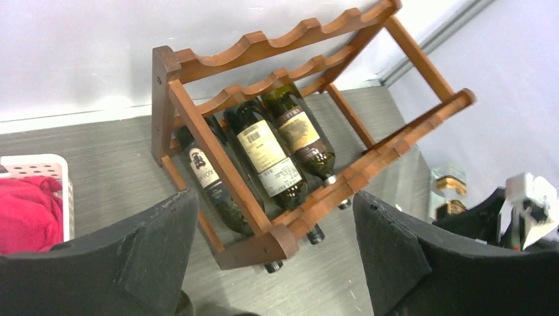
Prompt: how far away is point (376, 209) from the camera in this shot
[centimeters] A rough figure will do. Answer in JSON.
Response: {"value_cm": 11}

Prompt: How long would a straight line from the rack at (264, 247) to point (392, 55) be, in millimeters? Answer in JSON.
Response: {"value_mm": 654}

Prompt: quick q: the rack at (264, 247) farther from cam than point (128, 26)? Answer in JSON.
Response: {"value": false}

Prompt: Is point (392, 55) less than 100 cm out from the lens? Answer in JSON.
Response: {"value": true}

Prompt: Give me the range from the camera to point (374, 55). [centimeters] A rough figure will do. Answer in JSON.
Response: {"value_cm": 70}

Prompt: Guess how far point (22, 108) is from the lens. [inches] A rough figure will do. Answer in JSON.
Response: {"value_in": 17}

